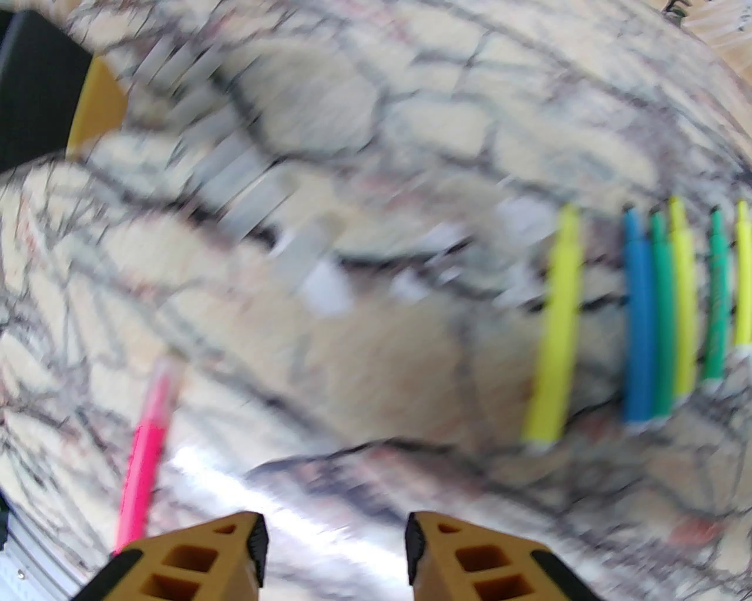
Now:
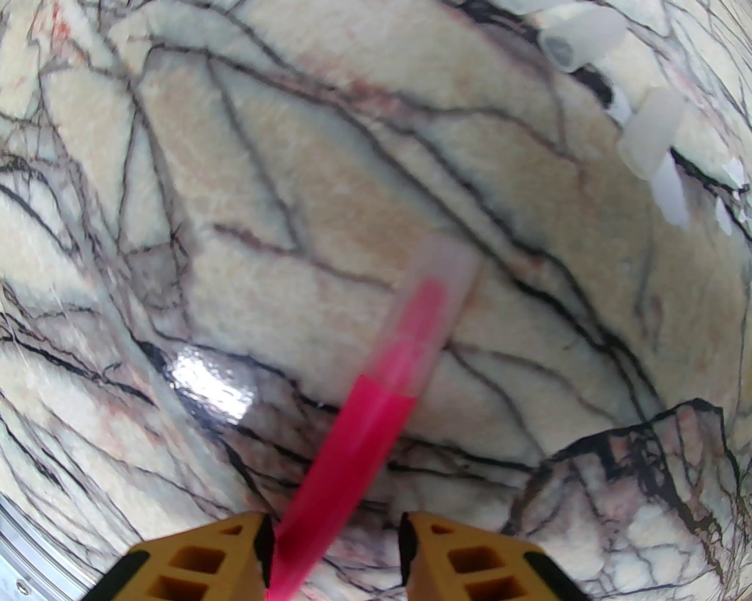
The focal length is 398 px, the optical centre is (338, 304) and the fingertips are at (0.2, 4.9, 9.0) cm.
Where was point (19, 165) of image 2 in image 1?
[21, 321]
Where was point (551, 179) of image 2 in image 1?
[229, 311]
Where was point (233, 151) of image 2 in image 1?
[101, 322]
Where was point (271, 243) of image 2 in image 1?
[115, 362]
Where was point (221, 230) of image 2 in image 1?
[99, 357]
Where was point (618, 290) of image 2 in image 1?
[276, 367]
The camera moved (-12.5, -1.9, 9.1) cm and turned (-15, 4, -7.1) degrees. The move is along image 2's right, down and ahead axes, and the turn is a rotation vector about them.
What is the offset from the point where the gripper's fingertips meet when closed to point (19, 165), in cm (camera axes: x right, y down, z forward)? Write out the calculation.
Match in image 1: (21, 321)
Lens distortion: too large to triangulate
Depth by eye: about 10.1 cm
Right of the camera: about -12.0 cm
Down from the camera: about -5.2 cm
Offset = (right, down, depth) - fingertips = (-12.0, -5.2, 10.1) - (0.2, 4.9, 9.0) = (-12.2, -10.1, 1.1) cm
Is that point where the fingertips would close? no
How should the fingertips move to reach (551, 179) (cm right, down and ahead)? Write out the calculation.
Match in image 1: (229, 311)
Lens distortion: too large to triangulate
Depth by eye: about 9.2 cm
Right of the camera: about 5.8 cm
Down from the camera: about -3.4 cm
Offset = (right, down, depth) - fingertips = (5.8, -3.4, 9.2) - (0.2, 4.9, 9.0) = (5.6, -8.3, 0.2) cm
Is that point where the fingertips would close? no
